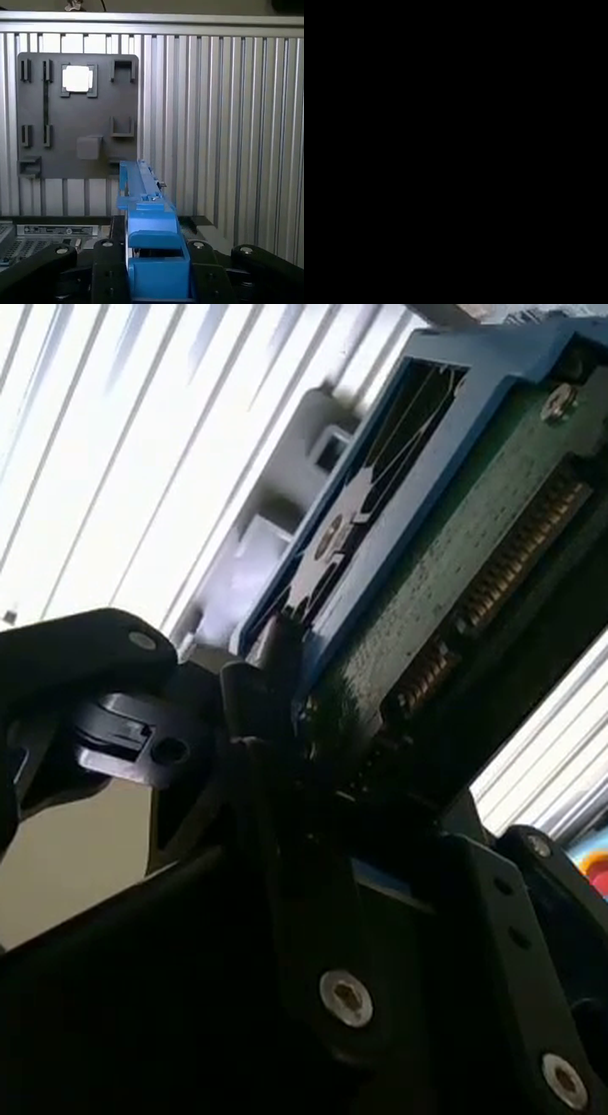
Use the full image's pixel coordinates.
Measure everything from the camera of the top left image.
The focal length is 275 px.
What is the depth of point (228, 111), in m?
0.495
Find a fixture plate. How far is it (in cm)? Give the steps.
Position in the image: (54, 120)
Edge pixels: (76, 178), (77, 54)
Size in pixels = √((77 − 76)² + (178 − 54)²) = 124 px
Real size ≈ 21.5 cm
Depth = focal length × real size ÷ size in pixels = 275 × 21.5 ÷ 124 = 47.7 cm
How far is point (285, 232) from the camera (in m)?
0.511
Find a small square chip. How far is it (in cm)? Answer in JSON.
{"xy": [77, 79], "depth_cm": 46.1}
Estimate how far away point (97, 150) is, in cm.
34.2
